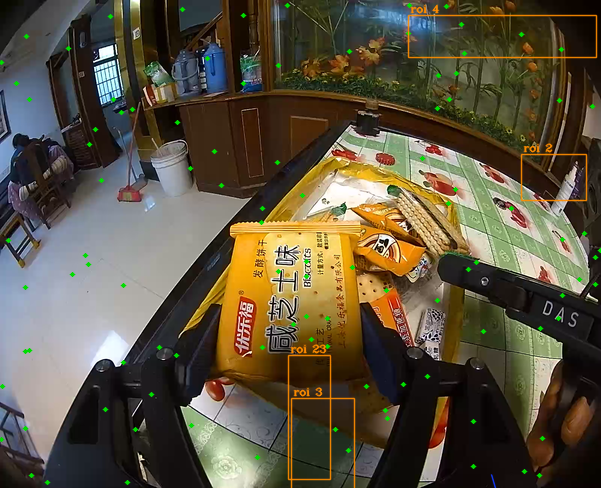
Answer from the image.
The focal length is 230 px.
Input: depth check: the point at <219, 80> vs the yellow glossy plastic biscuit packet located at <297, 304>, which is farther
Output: point at <219, 80>
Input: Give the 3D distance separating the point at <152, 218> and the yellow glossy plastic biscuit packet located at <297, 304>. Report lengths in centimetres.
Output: 174.6
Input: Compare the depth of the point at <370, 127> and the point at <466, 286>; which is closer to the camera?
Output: point at <466, 286>
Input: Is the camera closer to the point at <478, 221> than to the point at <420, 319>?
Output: No.
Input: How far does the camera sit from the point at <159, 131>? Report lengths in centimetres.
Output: 150.7
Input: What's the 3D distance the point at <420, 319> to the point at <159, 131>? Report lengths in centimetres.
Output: 203.6
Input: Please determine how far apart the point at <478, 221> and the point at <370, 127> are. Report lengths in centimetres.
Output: 34.7
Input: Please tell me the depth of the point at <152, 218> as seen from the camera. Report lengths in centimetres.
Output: 150.3
